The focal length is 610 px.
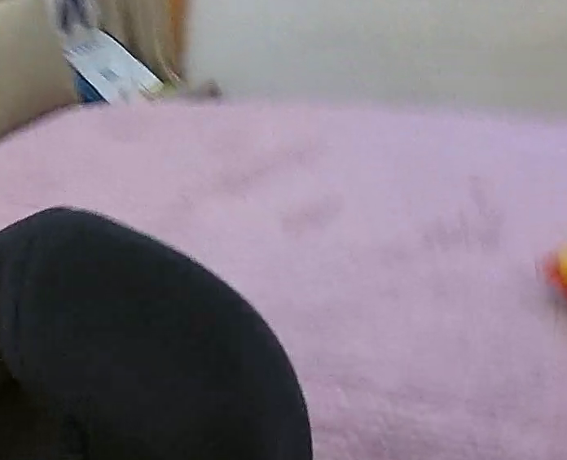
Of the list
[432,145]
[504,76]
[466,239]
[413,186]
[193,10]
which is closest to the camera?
[466,239]

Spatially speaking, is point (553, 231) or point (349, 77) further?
point (349, 77)

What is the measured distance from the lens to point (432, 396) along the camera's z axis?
0.43m

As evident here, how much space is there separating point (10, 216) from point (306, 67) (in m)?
1.17

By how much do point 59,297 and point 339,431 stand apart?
0.31m

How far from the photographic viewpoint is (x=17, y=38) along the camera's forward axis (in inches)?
54.50

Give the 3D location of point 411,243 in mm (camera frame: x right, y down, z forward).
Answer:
(141, 13, 659)

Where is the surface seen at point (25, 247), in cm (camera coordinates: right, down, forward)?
(-6.9, 0.3, 15.3)

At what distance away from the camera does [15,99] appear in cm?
138.2

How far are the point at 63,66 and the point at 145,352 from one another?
1561 mm

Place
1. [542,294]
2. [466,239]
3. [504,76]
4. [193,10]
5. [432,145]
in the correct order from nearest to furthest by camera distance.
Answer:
[542,294], [466,239], [432,145], [504,76], [193,10]

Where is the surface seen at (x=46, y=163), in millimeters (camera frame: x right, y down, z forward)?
(-457, -143, 1112)

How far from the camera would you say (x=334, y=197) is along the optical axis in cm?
79.1

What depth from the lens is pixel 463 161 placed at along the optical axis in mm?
877

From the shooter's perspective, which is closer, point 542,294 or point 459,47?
point 542,294

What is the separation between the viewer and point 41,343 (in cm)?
14.8

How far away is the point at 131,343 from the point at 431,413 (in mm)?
325

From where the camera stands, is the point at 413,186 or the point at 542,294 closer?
the point at 542,294

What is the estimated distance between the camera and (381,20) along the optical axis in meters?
1.67

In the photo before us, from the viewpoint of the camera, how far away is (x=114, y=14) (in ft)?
6.27

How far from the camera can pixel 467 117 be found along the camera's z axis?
1087mm

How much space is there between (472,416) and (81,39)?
6.172ft

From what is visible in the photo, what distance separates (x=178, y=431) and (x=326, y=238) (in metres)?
0.55
